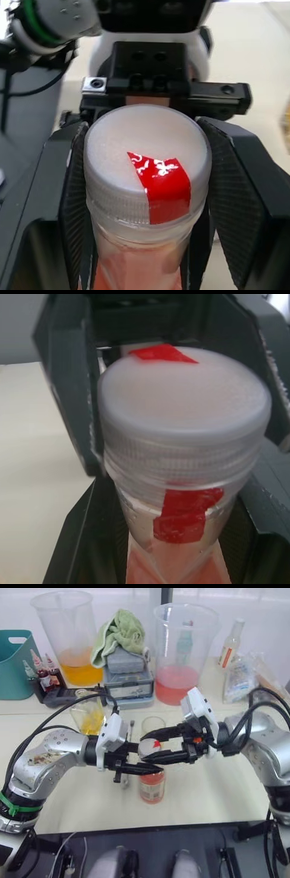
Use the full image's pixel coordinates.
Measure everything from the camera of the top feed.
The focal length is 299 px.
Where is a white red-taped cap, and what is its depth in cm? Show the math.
Position in the image: (145, 161)
Edges: (84, 166), (210, 166)
Size in the image = 210 - 84 = 126 px
Actual size ~ 3.4 cm
Distance = focal length * actual size / size in the image = 299 * 3.4 / 126 = 8.1 cm
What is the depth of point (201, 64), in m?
0.15
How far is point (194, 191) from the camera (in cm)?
7.6
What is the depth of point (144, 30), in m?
0.13
